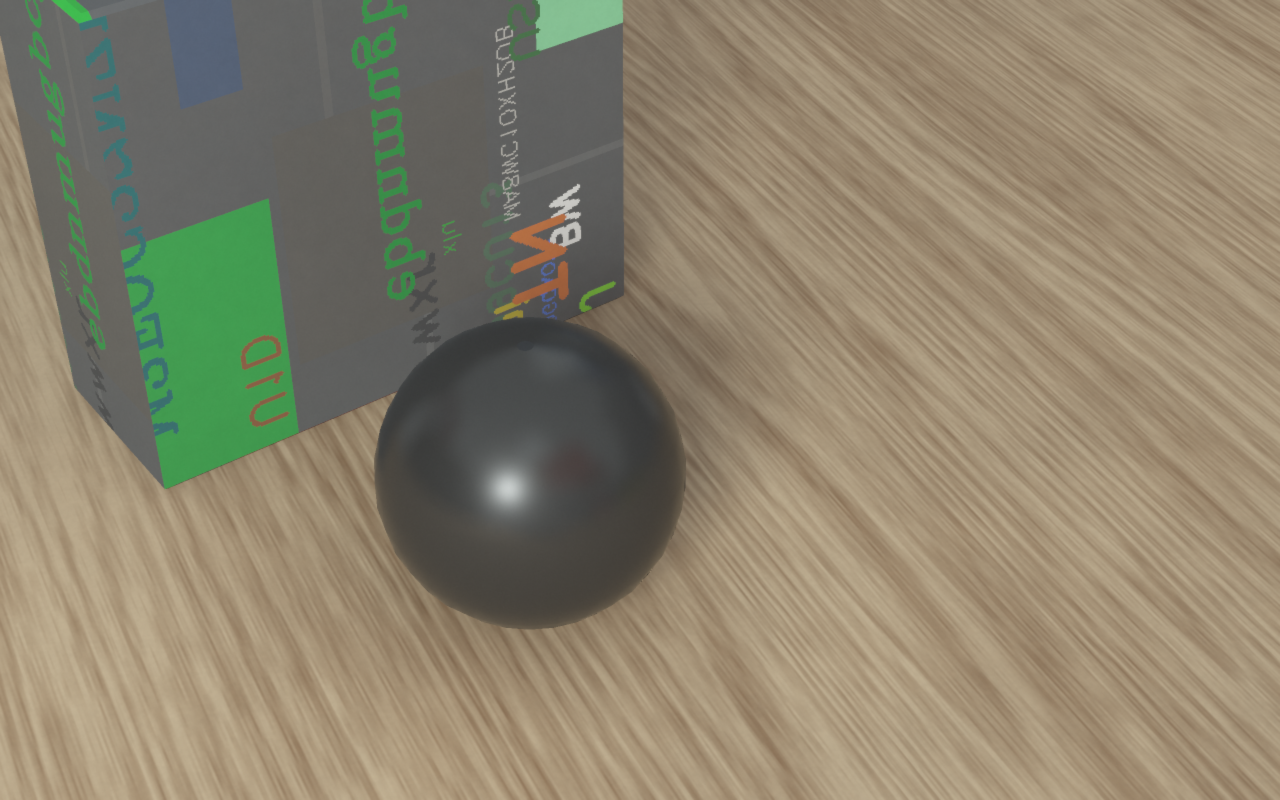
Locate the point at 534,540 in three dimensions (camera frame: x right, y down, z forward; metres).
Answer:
(-0.013, 0.017, 0.239)

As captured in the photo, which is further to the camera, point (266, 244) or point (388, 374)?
point (388, 374)

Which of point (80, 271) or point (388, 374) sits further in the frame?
point (388, 374)

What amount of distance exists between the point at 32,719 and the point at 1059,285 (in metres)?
0.17

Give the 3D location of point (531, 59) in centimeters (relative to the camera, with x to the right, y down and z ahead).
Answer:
(-1.5, -4.9, 28.7)

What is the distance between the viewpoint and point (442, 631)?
0.864 feet

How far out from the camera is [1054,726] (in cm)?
25.0

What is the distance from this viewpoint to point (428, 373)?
0.814 feet

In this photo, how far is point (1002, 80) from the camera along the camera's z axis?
38.3 centimetres

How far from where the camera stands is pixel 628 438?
9.58 inches

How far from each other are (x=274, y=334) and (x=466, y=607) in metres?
0.06

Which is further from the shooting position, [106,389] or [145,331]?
[106,389]

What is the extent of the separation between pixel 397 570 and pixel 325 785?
0.127 feet

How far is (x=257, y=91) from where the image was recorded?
0.26 m

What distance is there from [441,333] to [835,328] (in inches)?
2.46

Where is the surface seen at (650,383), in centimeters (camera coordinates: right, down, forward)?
(0.1, -0.2, 25.2)

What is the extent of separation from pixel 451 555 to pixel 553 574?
0.01 m

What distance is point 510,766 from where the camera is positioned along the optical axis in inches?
9.63

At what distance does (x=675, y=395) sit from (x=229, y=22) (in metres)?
0.09

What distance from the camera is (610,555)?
0.800 ft

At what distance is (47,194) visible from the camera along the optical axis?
0.912ft
